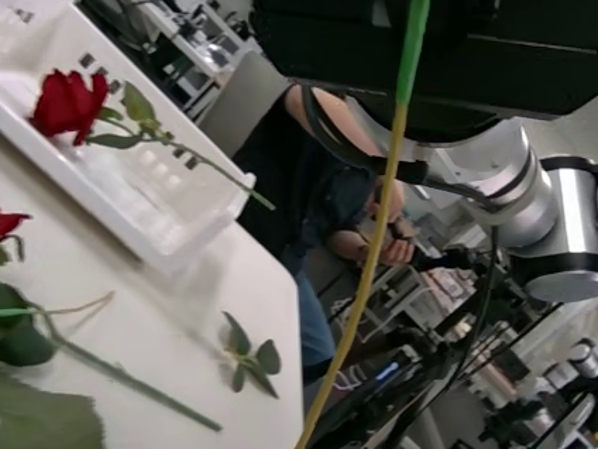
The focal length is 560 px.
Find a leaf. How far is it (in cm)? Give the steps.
Position in the image: (268, 359)
Endpoints: (262, 345), (276, 373)
Size in pixels = sqrt((276 - 262)^2 + (373 - 345)^2) = 31 px
Physical size ≈ 4.0 cm
Distance = focal length * physical size / size in pixels = 560 * 4.0 / 31 = 72.3 cm
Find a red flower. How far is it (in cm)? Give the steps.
Position in the image: (59, 105)
Endpoints: (58, 133), (79, 75)
Size in pixels = sqrt((79 - 58)^2 + (133 - 75)^2) = 62 px
Physical size ≈ 7.4 cm
Distance = focal length * physical size / size in pixels = 560 * 7.4 / 62 = 66.8 cm
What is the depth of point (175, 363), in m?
0.53
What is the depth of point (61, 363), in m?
0.41
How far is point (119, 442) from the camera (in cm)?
39.2
